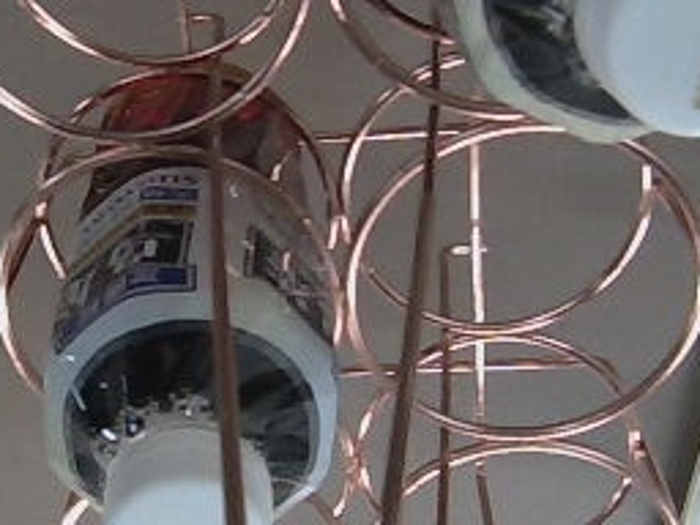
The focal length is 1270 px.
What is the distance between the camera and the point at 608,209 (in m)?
0.538

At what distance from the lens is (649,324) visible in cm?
57.1

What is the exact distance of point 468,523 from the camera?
2.079ft

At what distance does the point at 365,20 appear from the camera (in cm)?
48.4

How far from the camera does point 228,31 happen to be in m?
0.484

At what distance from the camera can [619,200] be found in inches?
21.13

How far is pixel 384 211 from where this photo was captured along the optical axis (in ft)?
1.750

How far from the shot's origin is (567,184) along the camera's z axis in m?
0.531
